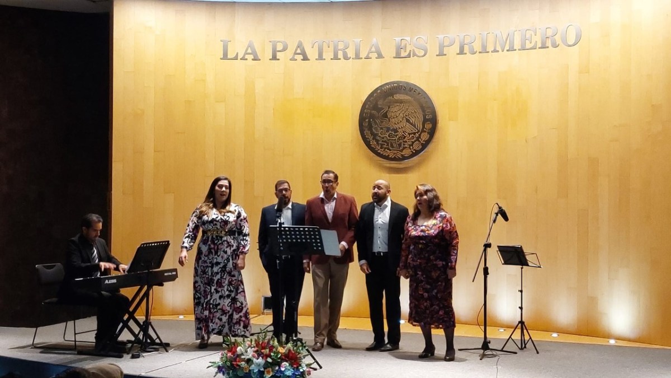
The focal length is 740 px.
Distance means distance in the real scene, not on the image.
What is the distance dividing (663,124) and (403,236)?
250 centimetres

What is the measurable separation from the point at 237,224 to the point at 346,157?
206 cm

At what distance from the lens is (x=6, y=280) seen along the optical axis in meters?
8.34

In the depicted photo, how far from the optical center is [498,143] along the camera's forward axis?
7.34 metres

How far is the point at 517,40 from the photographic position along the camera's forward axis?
7.31 meters

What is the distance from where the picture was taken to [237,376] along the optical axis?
4355mm

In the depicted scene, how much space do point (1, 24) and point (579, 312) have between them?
692 centimetres

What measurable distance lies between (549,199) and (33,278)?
580 centimetres

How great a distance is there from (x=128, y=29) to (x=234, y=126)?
153cm

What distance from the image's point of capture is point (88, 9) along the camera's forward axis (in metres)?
8.60

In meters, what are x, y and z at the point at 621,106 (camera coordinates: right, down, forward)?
(2.59, -0.75, 6.68)

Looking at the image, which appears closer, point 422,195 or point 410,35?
point 422,195

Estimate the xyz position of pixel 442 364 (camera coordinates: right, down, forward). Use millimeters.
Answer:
(805, 1315, 5531)

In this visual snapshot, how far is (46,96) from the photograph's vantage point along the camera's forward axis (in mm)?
8539

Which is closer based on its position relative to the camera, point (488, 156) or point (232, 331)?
point (232, 331)

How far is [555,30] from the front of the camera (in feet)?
23.3

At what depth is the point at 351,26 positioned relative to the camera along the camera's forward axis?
7.91 m

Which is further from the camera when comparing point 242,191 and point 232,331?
point 242,191

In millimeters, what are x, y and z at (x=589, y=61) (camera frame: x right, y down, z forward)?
(2380, -1189, 6895)

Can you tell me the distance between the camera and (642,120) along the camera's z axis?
6.53m

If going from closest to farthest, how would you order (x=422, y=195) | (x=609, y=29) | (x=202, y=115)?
(x=422, y=195) → (x=609, y=29) → (x=202, y=115)

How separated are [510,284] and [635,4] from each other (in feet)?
9.32

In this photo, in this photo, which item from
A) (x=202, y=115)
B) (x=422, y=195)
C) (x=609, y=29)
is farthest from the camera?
(x=202, y=115)
